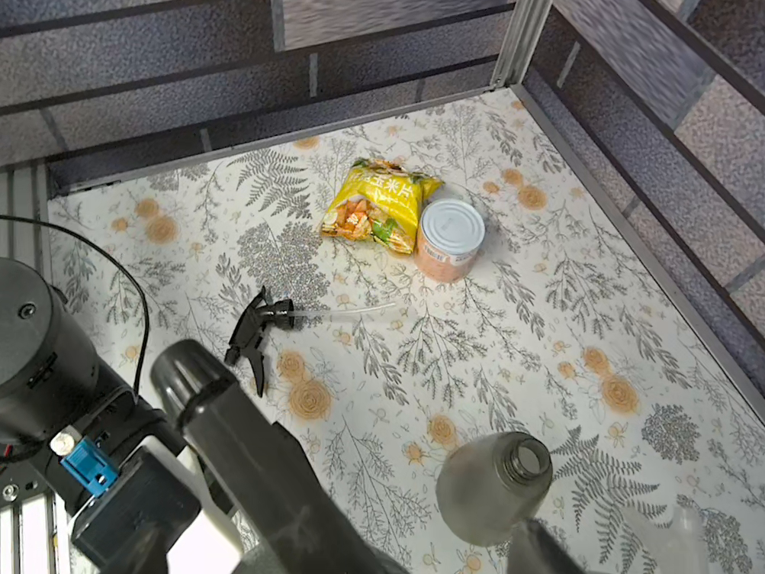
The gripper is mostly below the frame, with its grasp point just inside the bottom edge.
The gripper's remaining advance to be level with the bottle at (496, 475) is 0.22 metres.
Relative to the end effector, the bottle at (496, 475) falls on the right.
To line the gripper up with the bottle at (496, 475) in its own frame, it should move 0.12 metres to the right and 0.22 metres down.
